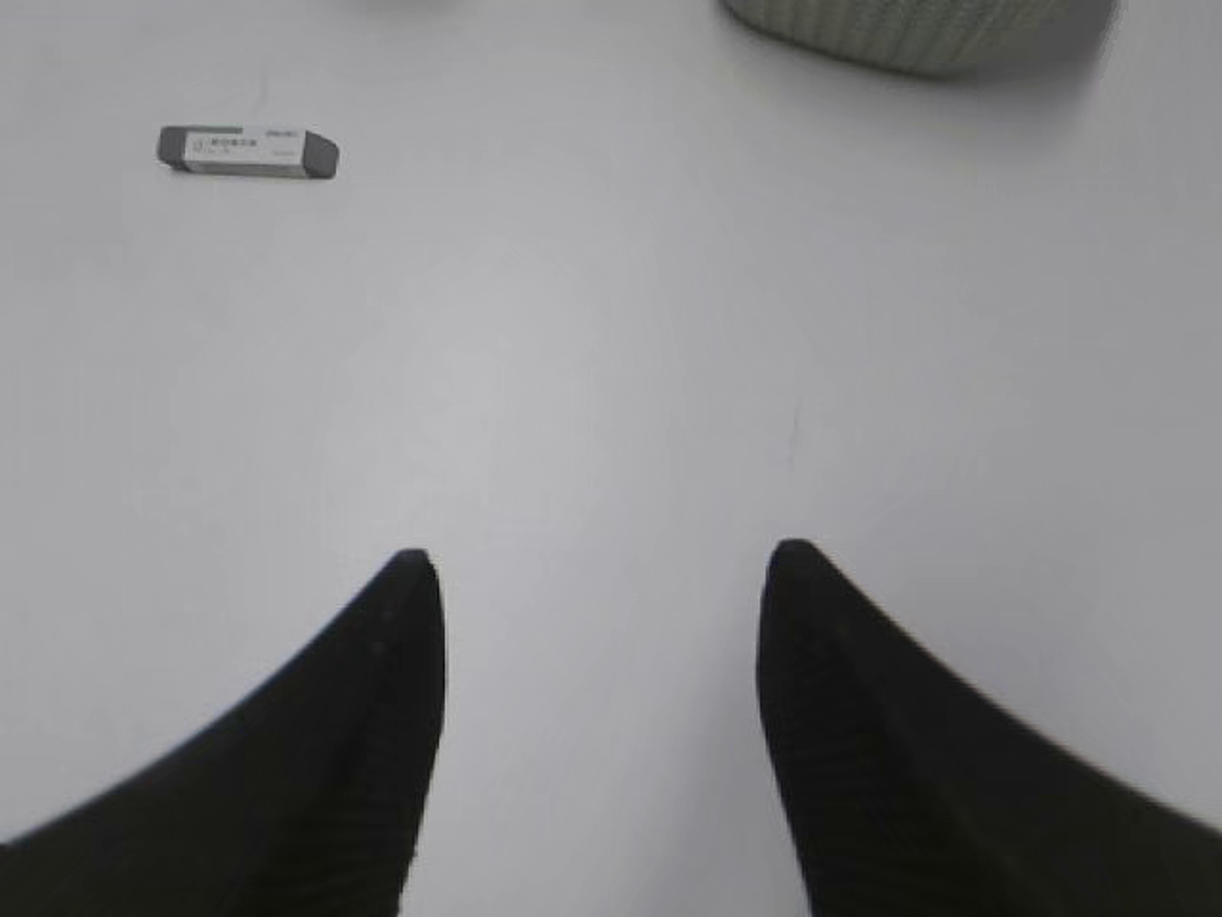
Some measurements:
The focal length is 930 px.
For a two-finger grasp, how wide is the eraser? [inches] 0.7 inches
What would a ruler say the eraser is, lengthwise? [inches] 2.5 inches
